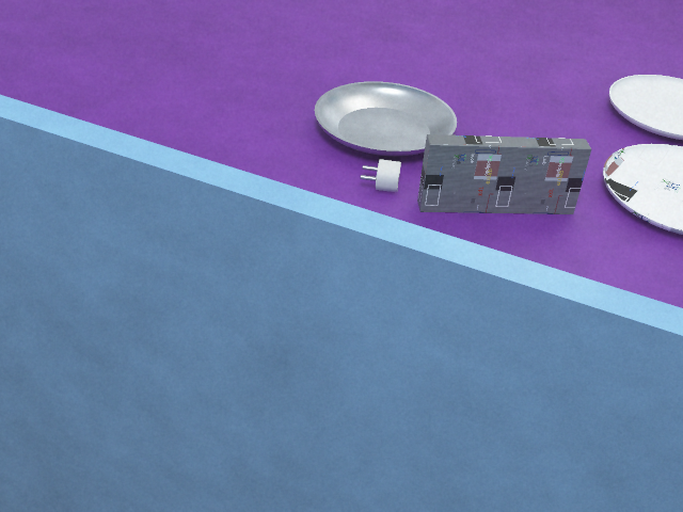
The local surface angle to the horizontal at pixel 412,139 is 0°.
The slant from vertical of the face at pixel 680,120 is 90°.
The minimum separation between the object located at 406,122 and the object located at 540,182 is 6.3cm.
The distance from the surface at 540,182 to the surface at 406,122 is 21.4cm.
